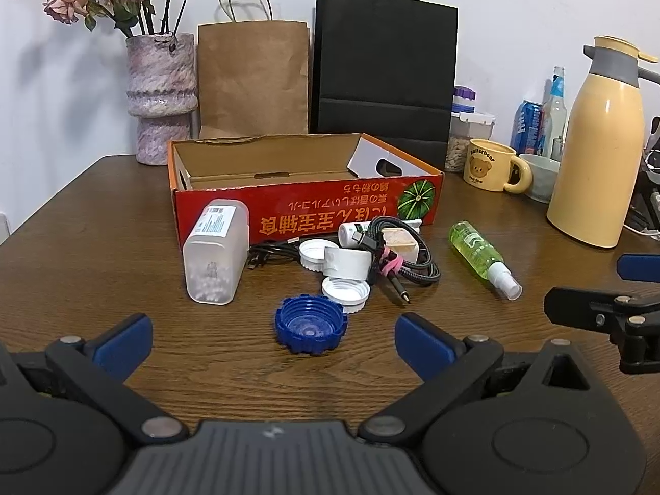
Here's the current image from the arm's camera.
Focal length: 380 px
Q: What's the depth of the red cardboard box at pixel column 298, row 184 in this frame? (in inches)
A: 15.6 in
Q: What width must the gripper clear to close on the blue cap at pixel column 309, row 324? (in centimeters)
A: 5.3 cm
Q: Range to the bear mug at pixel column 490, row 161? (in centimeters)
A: 60.0 cm
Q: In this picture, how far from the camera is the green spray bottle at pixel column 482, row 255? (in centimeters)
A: 35.7 cm
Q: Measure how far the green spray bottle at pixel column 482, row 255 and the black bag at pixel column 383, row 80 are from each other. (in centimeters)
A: 38.9 cm
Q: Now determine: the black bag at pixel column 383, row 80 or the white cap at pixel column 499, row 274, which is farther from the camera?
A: The black bag
